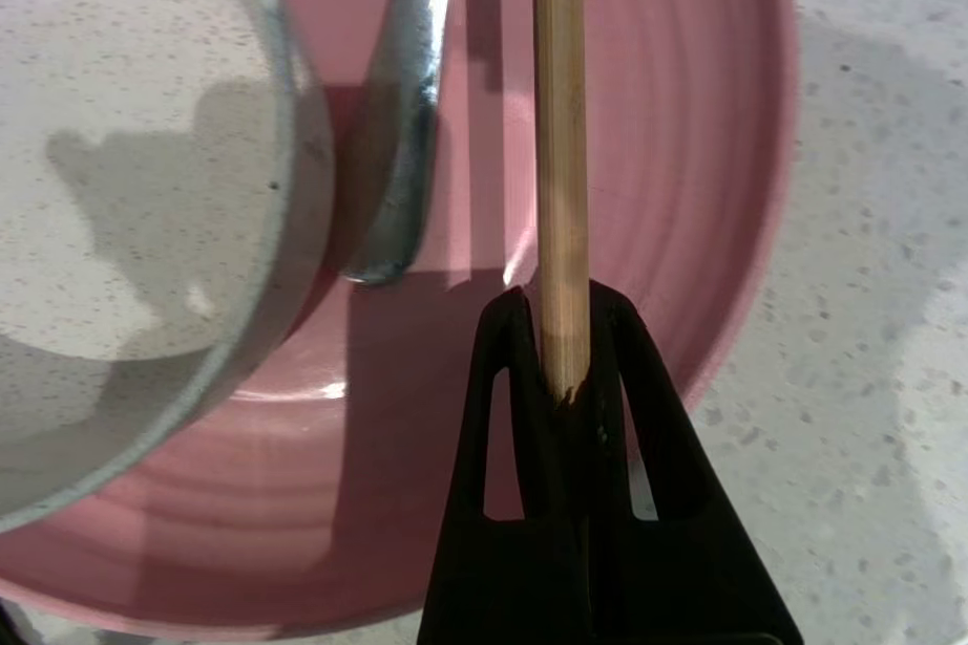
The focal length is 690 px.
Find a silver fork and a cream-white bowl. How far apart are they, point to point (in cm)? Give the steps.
Silver fork: pixel (402, 147), depth ≈ 14.0 cm
Cream-white bowl: pixel (40, 221), depth ≈ 14.5 cm
Offset across the image ≈ 7.9 cm
Depth offset = 14.5 - 14.0 = 0.5 cm
Total distance = √(offset across the image² + depth offset²) = √(7.9² + 0.5²) = 7.9 cm
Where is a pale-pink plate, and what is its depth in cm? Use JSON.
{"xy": [693, 167], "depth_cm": 13.8}
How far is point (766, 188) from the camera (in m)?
0.128
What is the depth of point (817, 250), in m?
0.165
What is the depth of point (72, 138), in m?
0.143
